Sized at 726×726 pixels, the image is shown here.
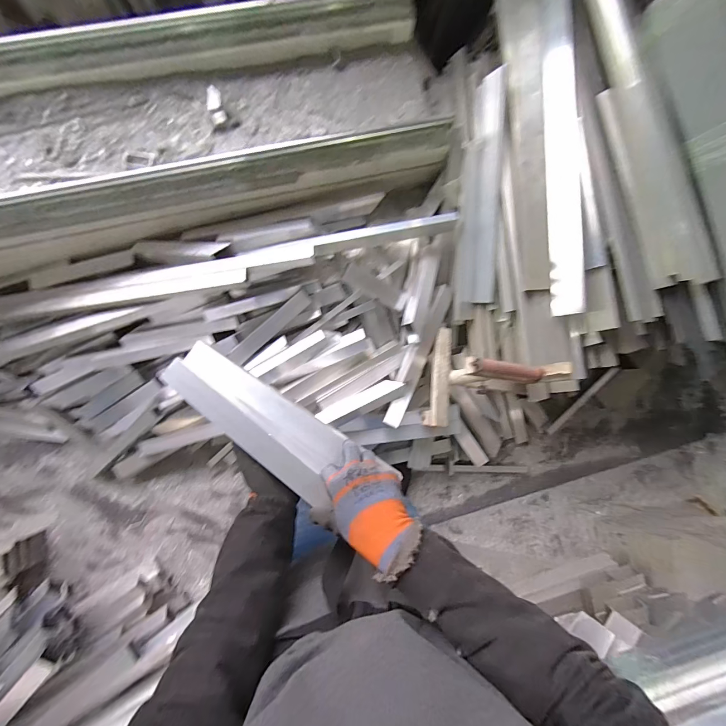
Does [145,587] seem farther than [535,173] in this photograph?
Yes

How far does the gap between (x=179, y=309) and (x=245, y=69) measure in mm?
759

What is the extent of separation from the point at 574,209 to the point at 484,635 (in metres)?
1.040

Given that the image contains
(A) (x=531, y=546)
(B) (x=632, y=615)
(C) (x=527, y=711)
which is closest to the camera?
(C) (x=527, y=711)

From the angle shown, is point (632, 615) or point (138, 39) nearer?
point (138, 39)

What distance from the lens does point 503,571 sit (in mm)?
1264

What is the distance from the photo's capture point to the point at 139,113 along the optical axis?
0.990 meters

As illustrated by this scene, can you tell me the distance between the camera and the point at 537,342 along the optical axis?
1.001 metres

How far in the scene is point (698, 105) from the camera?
2.846 feet

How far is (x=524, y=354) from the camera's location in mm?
1019

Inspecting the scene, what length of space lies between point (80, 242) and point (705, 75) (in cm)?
172.7

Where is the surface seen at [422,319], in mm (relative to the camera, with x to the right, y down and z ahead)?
(191, -139, 1097)

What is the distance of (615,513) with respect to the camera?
1.305 m

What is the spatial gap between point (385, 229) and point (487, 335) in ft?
1.590

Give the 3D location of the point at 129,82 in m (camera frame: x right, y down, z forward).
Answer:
(-0.659, -0.792, 0.966)

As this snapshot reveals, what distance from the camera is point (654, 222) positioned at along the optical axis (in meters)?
0.927

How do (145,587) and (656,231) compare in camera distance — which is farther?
(145,587)

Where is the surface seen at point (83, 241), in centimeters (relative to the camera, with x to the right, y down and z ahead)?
(-82.3, -35.9, 100.8)

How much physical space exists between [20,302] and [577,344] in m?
1.811

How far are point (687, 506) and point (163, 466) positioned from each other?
6.738 ft

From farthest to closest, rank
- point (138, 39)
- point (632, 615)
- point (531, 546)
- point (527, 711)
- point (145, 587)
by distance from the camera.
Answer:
point (531, 546)
point (145, 587)
point (632, 615)
point (138, 39)
point (527, 711)

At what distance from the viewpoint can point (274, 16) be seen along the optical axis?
978 millimetres

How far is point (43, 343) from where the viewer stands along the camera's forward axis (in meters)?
1.148
